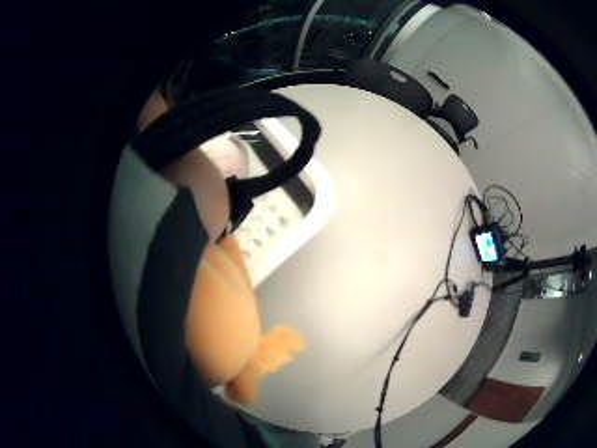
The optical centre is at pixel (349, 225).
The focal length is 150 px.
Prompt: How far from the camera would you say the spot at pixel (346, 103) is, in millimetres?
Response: I'd say 432 mm.

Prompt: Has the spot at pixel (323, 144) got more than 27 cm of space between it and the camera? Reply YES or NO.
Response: YES

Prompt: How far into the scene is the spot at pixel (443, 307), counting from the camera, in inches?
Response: 13.7 in from the camera.

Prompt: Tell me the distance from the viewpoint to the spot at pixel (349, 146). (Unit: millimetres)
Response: Around 375 mm.

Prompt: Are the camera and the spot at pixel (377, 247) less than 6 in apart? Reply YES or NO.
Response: NO

